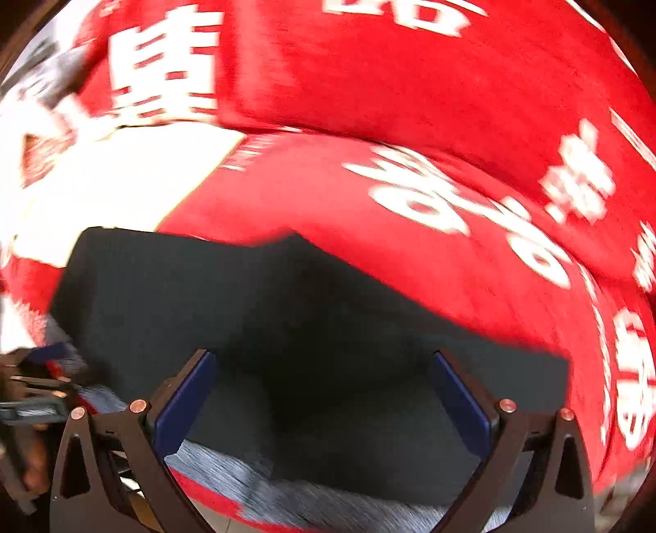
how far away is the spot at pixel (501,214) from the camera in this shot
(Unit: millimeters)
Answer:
282 millimeters
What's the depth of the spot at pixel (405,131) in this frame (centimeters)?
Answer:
32.3 centimeters
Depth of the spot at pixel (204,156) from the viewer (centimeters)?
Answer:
33.8 centimeters
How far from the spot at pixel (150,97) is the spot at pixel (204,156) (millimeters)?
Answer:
274 millimeters
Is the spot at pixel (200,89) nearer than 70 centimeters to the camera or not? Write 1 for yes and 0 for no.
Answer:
1
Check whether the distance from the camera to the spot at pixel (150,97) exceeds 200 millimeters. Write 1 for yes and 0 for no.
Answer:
1
